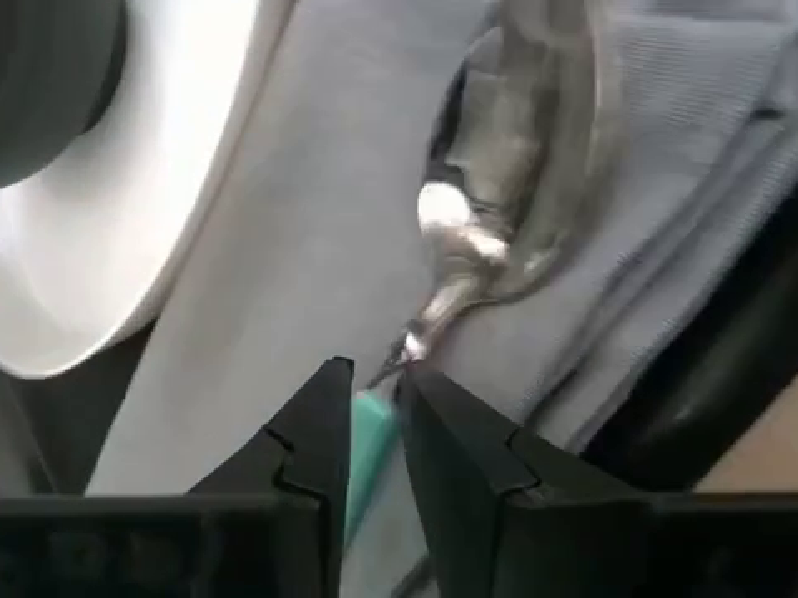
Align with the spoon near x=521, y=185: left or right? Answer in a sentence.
The side of the gripper that the spoon near x=521, y=185 is on is the right.
